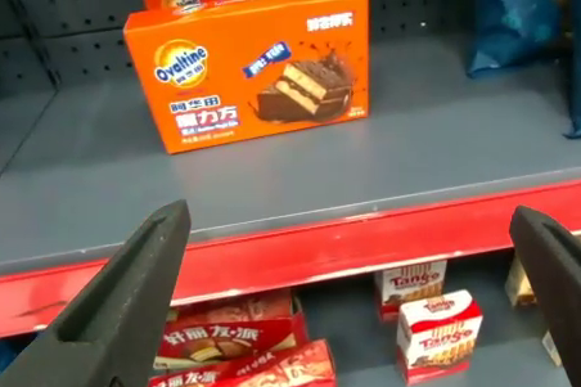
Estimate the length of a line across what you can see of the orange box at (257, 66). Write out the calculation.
True size ~ 17.6 cm
Edge pixels: (142, 85), (368, 48)
Apparent size = sqrt((368 - 142)**2 + (85 - 48)**2) = 229 px
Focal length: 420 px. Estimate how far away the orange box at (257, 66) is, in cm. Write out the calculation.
Distance from the camera = focal length * true size / apparent size = 420 * 17.6 / 229 = 32.3 cm
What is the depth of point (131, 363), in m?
0.085
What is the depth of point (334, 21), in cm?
31.2
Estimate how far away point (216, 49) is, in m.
0.311
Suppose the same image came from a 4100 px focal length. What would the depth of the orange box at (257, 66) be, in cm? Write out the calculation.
Distance from the camera = focal length * true size / apparent size = 4100 * 17.6 / 229 = 315.1 cm
